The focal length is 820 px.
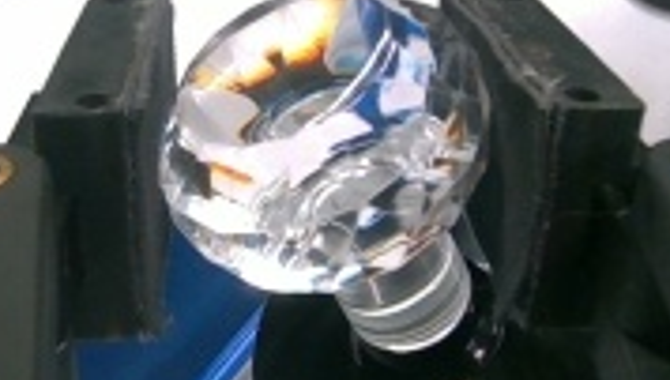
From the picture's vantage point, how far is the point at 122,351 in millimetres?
246

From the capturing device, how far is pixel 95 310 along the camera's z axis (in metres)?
0.085

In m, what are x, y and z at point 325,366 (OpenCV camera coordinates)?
(-0.002, 0.022, 0.107)

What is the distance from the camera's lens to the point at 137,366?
0.794 feet

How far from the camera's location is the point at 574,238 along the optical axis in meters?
0.087

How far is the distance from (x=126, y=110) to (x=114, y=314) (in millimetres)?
23

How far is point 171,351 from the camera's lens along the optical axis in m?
0.245

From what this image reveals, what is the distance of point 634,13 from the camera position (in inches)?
16.05

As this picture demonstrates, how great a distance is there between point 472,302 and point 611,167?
0.030 meters

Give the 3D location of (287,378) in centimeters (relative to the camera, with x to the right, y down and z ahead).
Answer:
(-0.6, 2.4, 10.9)

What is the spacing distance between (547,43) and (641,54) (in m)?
0.314

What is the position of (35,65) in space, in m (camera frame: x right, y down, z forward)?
(-0.103, -0.043, 0.271)

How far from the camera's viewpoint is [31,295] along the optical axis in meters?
0.060

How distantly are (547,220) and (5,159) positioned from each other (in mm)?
54

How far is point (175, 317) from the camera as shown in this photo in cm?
25.5

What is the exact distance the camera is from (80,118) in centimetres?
7.6

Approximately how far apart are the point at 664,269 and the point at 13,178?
2.28 inches
